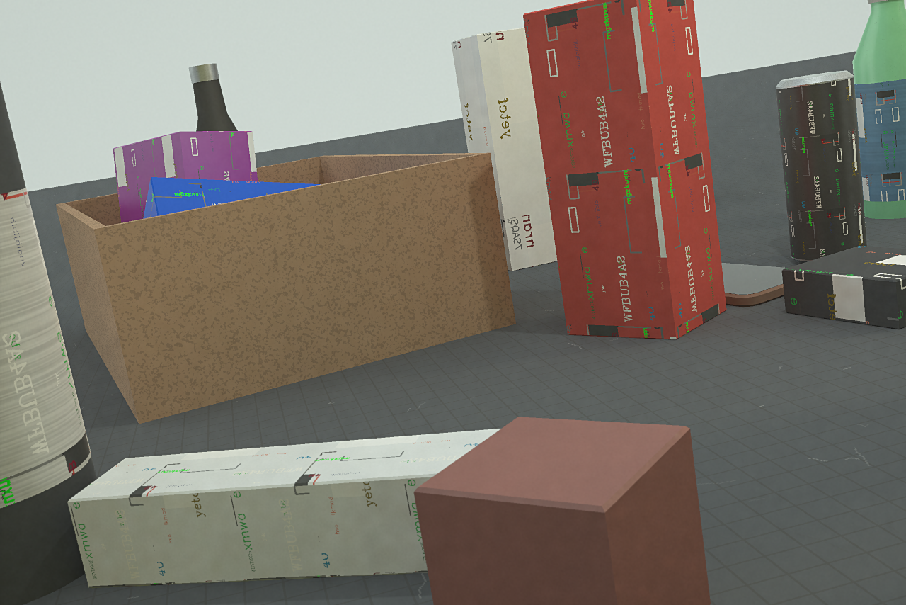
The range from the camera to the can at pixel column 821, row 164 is 72.6cm.
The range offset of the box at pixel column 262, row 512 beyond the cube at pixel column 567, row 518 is 11.3cm.
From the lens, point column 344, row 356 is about 67.2cm away.
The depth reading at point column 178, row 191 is 71.4cm.
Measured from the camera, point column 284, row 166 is 101.8cm away.
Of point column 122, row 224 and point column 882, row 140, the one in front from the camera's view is point column 122, row 224.
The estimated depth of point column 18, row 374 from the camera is 39.5cm.
